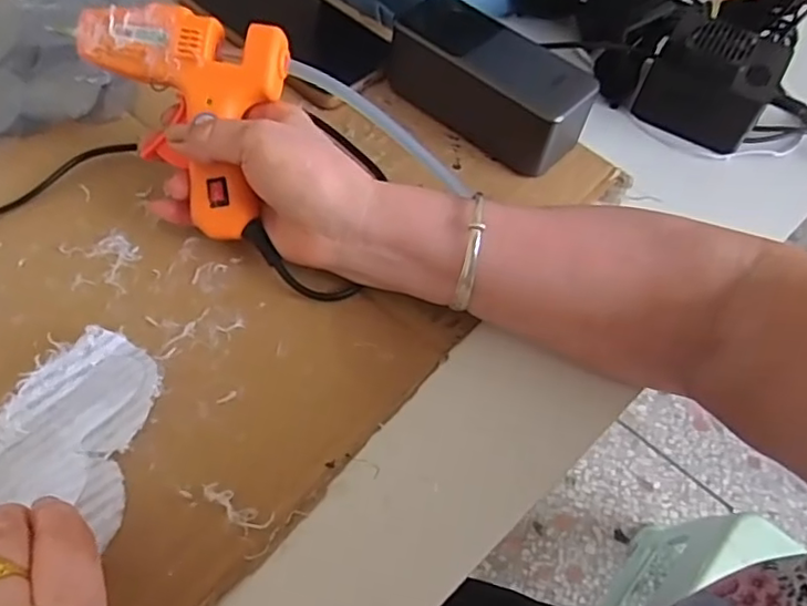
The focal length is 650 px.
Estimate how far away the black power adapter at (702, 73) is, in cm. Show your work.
Edge pixels: (735, 26), (686, 141)
True size ≈ 8.3 cm
Apparent size = sqrt((735 - 686)^2 + (141 - 26)^2) = 125 px
Depth = focal length * true size / apparent size = 650 * 8.3 / 125 = 43.2 cm
